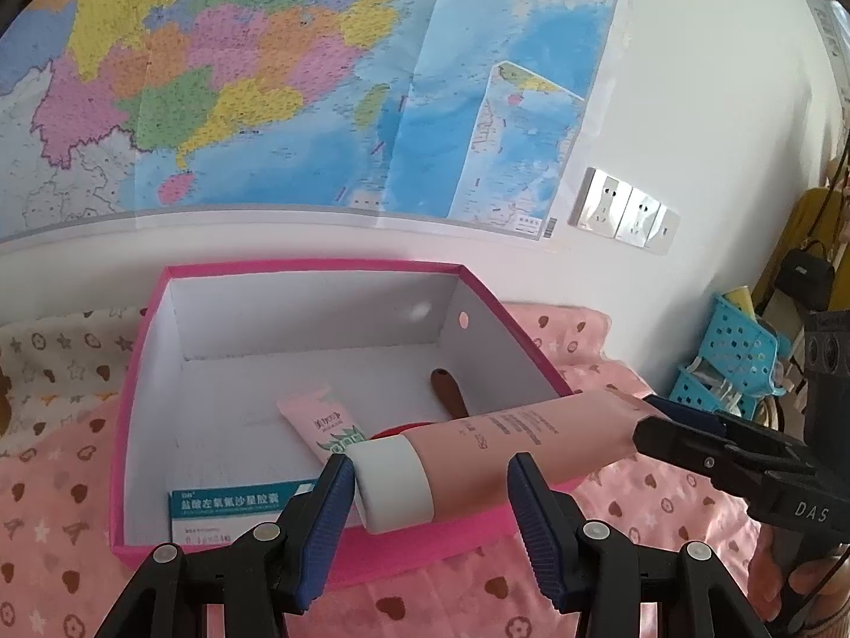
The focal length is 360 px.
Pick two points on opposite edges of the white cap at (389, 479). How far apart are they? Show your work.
Real span ≈ 3.3 cm
Edge pixels: (380, 438), (400, 529)
Span in the image = √((400 - 380)² + (529 - 438)²) = 93 px
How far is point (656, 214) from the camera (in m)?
0.451
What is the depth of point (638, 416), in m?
0.153
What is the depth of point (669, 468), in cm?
36.6
